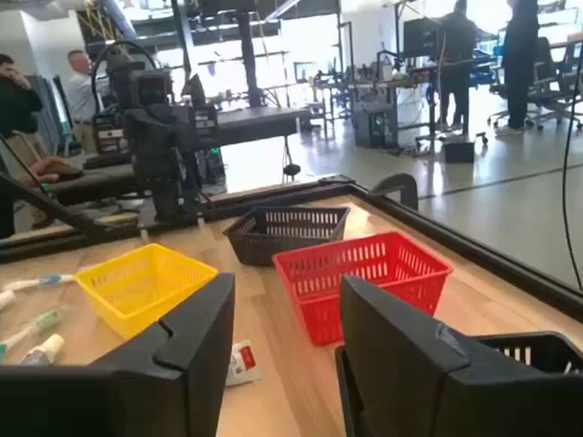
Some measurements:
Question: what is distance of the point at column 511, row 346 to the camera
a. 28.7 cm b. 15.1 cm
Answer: a

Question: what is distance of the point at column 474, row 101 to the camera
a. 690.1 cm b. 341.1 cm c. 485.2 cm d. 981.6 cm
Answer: c

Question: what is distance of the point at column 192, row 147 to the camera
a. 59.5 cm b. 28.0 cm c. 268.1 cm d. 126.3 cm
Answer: a

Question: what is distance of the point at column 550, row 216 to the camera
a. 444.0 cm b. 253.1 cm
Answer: b

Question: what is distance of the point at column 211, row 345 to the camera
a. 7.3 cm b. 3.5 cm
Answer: a

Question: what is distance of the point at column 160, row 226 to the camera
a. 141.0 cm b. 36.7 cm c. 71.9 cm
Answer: c

